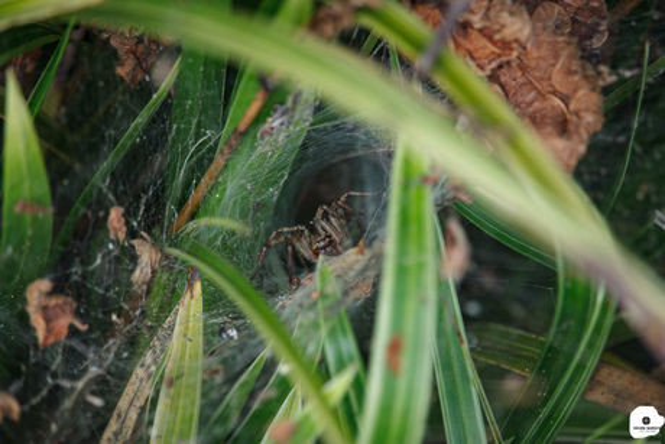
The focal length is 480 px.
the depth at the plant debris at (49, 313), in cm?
The distance between the lens and the plant debris at (49, 313) is 11.2 cm.

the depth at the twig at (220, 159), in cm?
The distance between the lens and the twig at (220, 159) is 12.6 cm.

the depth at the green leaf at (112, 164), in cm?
The distance between the lens and the green leaf at (112, 164) is 13.4 cm.

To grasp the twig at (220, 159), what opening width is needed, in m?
The estimated width of the twig at (220, 159) is 0.003 m.

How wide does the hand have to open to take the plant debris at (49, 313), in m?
The plant debris at (49, 313) is approximately 0.011 m in width.

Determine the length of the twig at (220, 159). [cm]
In real life, the twig at (220, 159) is about 4.5 cm long.

